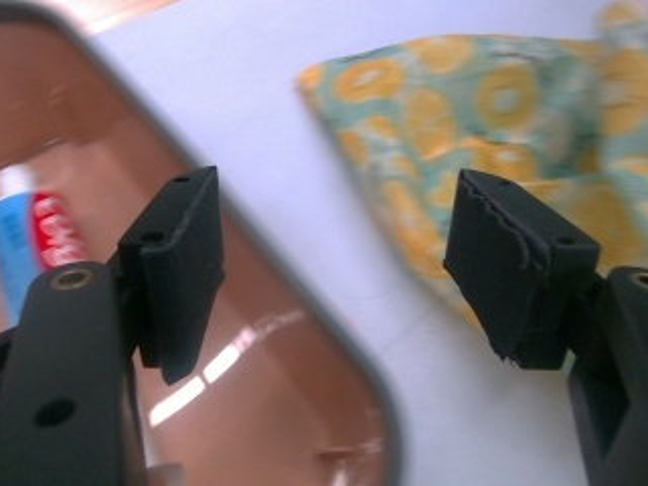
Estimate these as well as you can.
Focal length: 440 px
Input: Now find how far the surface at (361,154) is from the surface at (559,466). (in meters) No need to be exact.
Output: Best guess: 0.19 m.
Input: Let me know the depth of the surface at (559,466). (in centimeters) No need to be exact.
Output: Roughly 22 cm from the viewpoint.
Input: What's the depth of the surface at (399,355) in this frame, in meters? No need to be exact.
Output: Depth: 0.23 m.
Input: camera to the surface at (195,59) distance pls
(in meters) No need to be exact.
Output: Close to 0.30 m.
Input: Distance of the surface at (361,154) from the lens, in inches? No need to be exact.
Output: Estimated at 10 in.
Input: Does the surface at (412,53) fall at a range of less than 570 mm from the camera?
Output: yes
